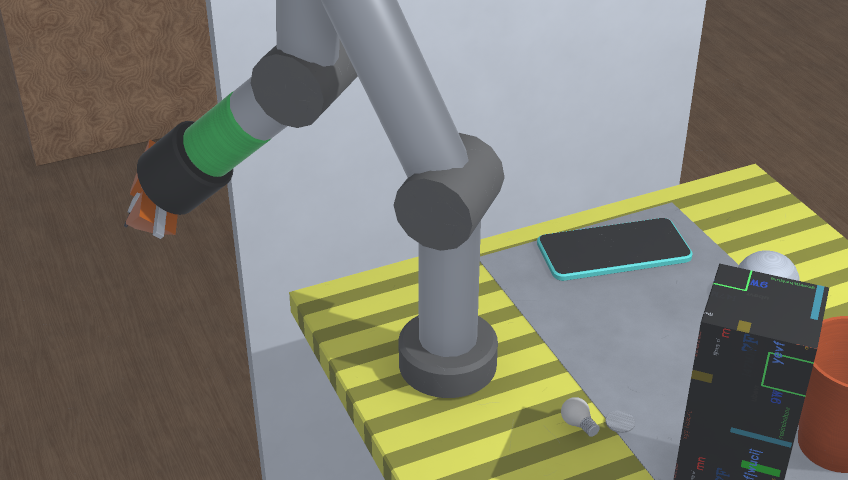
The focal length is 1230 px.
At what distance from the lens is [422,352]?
3.478 ft

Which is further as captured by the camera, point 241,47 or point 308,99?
point 241,47

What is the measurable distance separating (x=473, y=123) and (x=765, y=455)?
566 millimetres

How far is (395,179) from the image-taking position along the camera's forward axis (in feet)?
4.410

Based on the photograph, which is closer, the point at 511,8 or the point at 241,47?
the point at 241,47

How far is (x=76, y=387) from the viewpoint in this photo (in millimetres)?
2084

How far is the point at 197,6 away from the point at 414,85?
5.757ft

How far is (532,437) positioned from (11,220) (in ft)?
5.649

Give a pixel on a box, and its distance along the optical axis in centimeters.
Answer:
(749,376), 86.1 centimeters

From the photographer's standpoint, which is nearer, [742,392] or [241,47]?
[742,392]

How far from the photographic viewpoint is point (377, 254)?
139.4 cm

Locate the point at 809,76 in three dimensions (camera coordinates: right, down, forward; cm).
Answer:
(91.6, -38.9, 293.0)

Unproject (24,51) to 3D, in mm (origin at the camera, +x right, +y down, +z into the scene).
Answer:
(-801, -378, 2471)

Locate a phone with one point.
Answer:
[613, 249]

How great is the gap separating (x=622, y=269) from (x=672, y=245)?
63 millimetres

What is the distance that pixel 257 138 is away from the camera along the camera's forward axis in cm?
104.2

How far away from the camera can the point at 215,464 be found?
76.52 inches

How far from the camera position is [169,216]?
1112mm

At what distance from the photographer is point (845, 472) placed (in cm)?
99.3
